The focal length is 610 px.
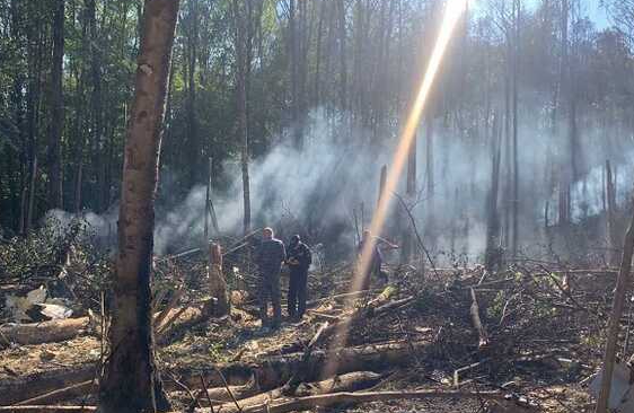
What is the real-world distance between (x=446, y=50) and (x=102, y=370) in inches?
1150

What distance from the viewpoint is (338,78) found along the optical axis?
32.2 metres

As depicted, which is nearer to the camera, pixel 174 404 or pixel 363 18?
pixel 174 404

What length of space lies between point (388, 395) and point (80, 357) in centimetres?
432

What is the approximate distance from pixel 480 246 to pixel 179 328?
17.0 m

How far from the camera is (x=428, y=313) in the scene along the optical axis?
29.8ft

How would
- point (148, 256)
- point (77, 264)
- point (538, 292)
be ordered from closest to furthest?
point (148, 256)
point (538, 292)
point (77, 264)

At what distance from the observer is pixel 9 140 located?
2094 cm

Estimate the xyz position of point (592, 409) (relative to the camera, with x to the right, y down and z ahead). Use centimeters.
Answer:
(246, 180, 543)

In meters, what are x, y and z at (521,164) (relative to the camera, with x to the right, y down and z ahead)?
(11.95, -2.47, 35.38)

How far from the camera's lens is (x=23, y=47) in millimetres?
20445

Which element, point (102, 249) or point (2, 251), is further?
point (102, 249)

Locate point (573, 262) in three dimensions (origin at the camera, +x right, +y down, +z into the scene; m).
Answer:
(5.14, 1.12, 12.16)

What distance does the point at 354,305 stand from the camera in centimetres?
990

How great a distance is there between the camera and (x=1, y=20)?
2111 cm

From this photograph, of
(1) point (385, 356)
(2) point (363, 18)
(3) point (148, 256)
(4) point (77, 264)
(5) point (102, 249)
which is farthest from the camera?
(2) point (363, 18)

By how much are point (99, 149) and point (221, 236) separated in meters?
8.85

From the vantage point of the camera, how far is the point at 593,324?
25.1 feet

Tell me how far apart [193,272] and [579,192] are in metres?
27.1

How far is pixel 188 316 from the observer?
366 inches

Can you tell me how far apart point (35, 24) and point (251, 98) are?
1030 centimetres

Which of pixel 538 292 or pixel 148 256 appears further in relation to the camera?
pixel 538 292

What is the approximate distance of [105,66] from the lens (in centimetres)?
2303
